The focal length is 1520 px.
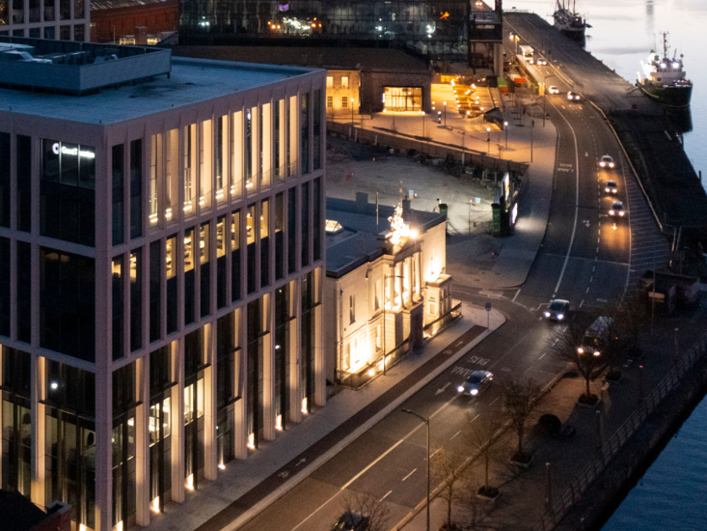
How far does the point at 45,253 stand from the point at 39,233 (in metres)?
1.07

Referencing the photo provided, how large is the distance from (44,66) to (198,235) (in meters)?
12.0

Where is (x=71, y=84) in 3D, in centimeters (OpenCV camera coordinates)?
(-1445, -931, 7721)

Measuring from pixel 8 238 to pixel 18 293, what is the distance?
269 centimetres

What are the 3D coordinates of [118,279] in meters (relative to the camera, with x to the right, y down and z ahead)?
(-11.13, 0.66, 71.36)

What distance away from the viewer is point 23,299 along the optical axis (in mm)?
72931

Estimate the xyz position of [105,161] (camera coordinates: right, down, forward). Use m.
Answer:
(-11.32, -4.75, 68.83)

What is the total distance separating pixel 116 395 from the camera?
73.0 m

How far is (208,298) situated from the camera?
79.0 m

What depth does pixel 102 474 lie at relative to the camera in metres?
73.0

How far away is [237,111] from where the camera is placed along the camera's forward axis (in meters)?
78.8

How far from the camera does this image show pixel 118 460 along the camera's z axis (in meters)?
74.1

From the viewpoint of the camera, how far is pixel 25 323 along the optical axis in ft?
240

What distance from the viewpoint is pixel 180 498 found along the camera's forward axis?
3125 inches

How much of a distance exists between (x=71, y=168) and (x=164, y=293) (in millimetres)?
8302

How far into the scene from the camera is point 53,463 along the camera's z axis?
74601 millimetres

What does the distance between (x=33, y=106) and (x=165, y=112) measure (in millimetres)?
6993

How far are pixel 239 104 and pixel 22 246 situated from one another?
46.1 feet
